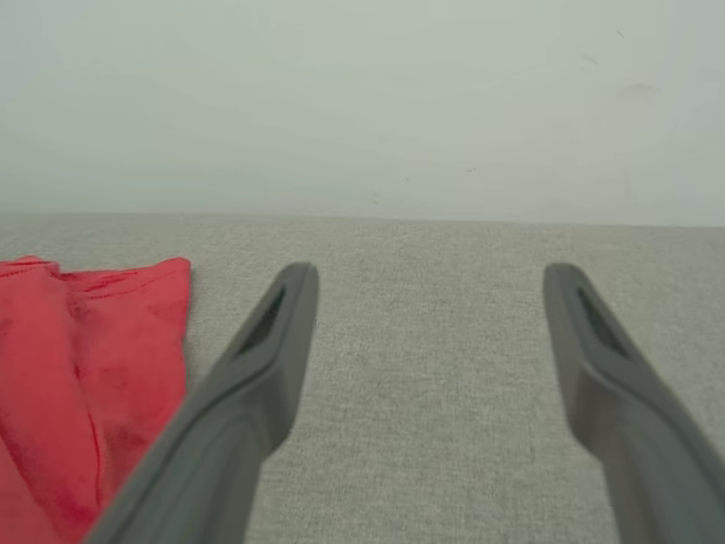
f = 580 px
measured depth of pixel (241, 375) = 3.3 inches
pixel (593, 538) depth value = 8.6 inches
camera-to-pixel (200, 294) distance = 15.1 inches
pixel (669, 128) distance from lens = 21.4 inches
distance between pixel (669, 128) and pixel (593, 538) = 18.3 inches
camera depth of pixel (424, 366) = 12.0 inches
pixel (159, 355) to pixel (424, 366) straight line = 5.3 inches
